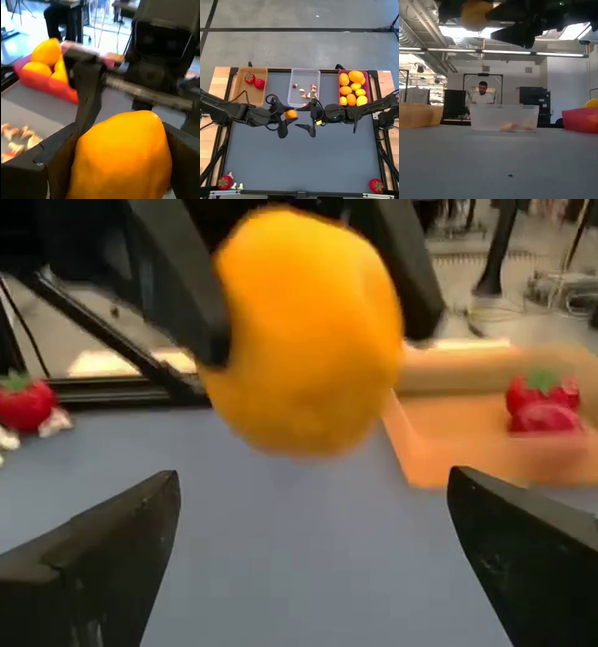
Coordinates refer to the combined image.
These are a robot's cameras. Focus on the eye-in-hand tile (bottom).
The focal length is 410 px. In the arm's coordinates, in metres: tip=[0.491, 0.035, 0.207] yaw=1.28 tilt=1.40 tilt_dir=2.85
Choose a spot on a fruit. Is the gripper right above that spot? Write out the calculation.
Fruit: at (305, 330)
Spot straight below the gripper: (307, 491)
Gap right in the image ≈ -0.003 m
Gap up in the image ≈ -0.008 m (measured in the arm's xy plane; from this camera angle, the point appears above the landing spot)
Image right, in the arm's axes = (cos(yaw), sin(yaw)) = (cos(1.28), sin(1.28)) = (0.287, 0.958)
Image up, in the arm's axes = (-sin(yaw), cos(yaw)) = (-0.958, 0.287)
Move = gap right × image right + gap up × image up = -0.003 × (0.287, 0.958) + (-0.008) × (-0.958, 0.287) = (0.007, -0.005) m
Target = tip + move = (0.491, 0.035) + (0.007, -0.005) = (0.498, 0.030) m
Distance to move = √(0.007² + (-0.005)²) = 0.009 m
Lined up (within 0.02 m)? 0.009 < 0.02, so yes
